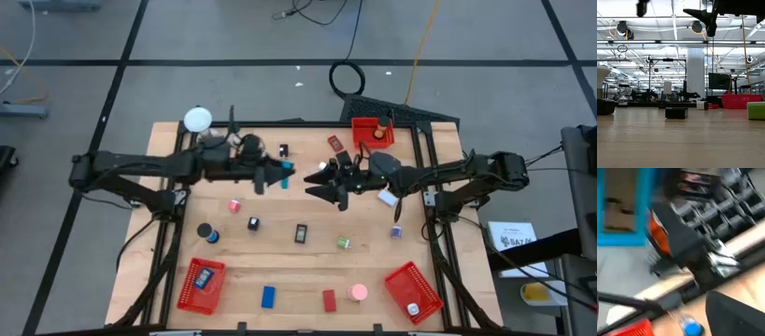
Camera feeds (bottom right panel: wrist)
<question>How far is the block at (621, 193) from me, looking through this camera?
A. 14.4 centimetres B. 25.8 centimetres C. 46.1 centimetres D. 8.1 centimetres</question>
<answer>A. 14.4 centimetres</answer>
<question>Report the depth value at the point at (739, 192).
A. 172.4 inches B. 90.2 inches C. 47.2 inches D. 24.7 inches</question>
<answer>B. 90.2 inches</answer>
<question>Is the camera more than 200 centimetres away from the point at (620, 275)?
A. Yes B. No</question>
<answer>A. Yes</answer>
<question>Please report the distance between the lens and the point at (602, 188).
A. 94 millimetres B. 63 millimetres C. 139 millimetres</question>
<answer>C. 139 millimetres</answer>
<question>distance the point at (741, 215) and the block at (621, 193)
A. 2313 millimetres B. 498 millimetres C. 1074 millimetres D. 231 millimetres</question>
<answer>A. 2313 millimetres</answer>
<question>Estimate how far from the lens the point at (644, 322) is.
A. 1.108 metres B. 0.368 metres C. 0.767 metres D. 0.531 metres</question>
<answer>D. 0.531 metres</answer>
